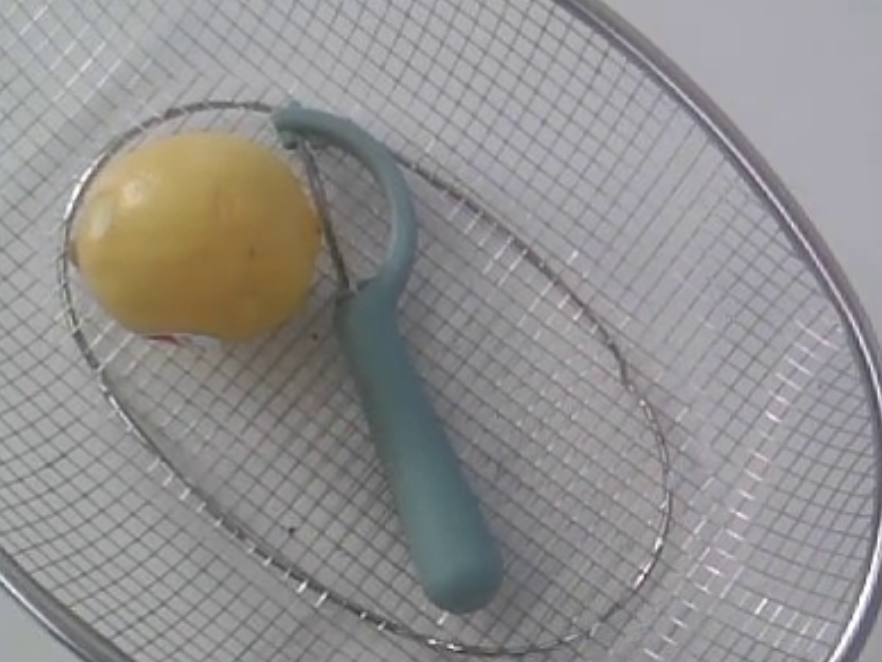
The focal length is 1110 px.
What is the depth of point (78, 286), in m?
0.342
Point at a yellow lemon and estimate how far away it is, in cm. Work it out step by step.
Pixel: (196, 232)
Edges: (73, 226), (320, 242)
Size in pixels = √((320 - 73)² + (242 - 226)²) = 248 px
Real size ≈ 6.4 cm
Depth = focal length · real size / size in pixels = 1110 · 6.4 / 248 = 28.6 cm
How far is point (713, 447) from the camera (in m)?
0.343
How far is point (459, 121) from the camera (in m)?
0.354
